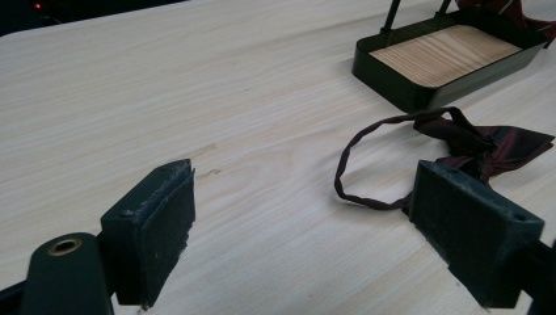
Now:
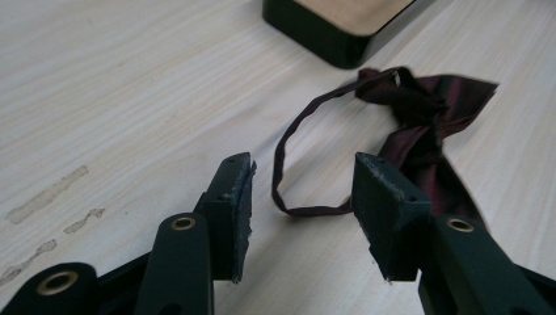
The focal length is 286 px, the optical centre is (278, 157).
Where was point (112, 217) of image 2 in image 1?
[224, 176]
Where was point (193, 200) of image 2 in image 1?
[276, 177]
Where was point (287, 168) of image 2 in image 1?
[349, 172]
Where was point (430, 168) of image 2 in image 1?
hidden
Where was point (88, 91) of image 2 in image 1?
[225, 102]
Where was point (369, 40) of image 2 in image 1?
[435, 92]
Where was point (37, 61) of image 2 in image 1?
[199, 82]
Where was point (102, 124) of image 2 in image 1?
[229, 122]
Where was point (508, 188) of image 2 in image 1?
out of view
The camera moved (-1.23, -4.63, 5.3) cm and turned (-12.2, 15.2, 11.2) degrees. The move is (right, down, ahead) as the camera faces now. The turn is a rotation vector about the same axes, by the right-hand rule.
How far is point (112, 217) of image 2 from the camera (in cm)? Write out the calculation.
In image 1: (224, 176)
Lens distortion: small
Corrected for the turn = (224, 176) rotated by (12.2, -15.2, -11.2) degrees = (138, 133)
Shift in y = 133 - 217 = -84 px
Pixels from centre = 133 - 157 = -24 px
Depth = (focal length * move down - pixels from centre * move ahead) / shift = (286 * (-4.63) - (-24) * 5.3) / (-84) = (-1324.18 - (-127.2)) / (-84) = -1196.98 / (-84) = 14.2 cm
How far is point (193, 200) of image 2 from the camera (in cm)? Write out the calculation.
In image 1: (276, 177)
Lens distortion: small
Corrected for the turn = (276, 177) rotated by (12.2, -15.2, -11.2) degrees = (196, 123)
Shift in y = 123 - 200 = -77 px
Pixels from centre = 123 - 157 = -34 px
Depth = (focal length * move down - pixels from centre * move ahead) / shift = (286 * (-4.63) - (-34) * 5.3) / (-77) = (-1324.18 - (-180.2)) / (-77) = -1143.98 / (-77) = 14.9 cm
